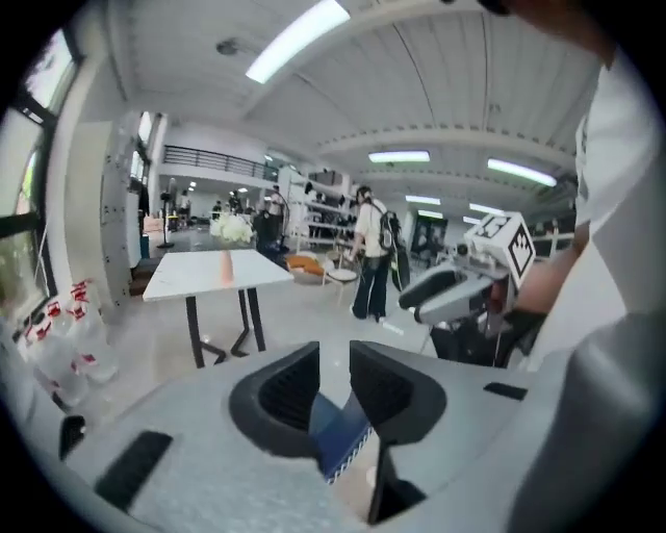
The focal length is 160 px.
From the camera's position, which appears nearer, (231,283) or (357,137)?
(231,283)

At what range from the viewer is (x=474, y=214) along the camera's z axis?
3811 millimetres

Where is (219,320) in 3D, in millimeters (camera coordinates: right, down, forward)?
(-1156, 565, 1354)

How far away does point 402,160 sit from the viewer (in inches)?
124.17

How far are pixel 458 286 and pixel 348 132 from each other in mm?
3527

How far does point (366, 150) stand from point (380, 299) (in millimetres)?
3209

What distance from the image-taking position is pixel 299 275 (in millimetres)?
2650

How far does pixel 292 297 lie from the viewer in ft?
7.098

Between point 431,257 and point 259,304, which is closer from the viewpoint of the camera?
point 259,304

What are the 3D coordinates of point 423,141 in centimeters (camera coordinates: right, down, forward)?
(148.0, -202.4, 194.7)

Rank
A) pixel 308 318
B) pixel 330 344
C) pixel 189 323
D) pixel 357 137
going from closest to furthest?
pixel 189 323 → pixel 330 344 → pixel 308 318 → pixel 357 137

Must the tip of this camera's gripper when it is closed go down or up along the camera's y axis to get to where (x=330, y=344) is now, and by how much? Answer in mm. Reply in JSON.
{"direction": "down", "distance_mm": 700}

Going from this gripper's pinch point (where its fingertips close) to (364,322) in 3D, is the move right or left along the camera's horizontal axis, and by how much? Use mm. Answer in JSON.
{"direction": "right", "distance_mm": 391}

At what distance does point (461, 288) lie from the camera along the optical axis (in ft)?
0.501

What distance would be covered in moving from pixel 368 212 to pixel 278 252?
192.2 centimetres

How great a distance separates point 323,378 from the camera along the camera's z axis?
1021mm

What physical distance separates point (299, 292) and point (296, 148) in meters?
3.069

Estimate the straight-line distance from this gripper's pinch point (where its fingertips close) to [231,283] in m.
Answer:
0.701

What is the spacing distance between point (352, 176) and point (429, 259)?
136.49 inches

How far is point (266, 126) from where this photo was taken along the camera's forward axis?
2336 millimetres

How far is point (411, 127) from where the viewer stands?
192.4 cm

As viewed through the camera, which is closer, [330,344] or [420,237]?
[330,344]

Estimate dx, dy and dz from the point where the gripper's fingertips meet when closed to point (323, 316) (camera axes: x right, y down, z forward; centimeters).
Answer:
(-11.6, 56.9, 170.7)

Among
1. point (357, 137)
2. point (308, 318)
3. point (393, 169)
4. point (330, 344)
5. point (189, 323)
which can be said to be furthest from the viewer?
point (393, 169)

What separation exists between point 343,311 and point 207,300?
1739 millimetres

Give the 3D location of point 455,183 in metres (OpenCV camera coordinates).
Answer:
(3.161, -2.091, 3.151)

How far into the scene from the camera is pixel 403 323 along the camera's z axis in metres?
1.897
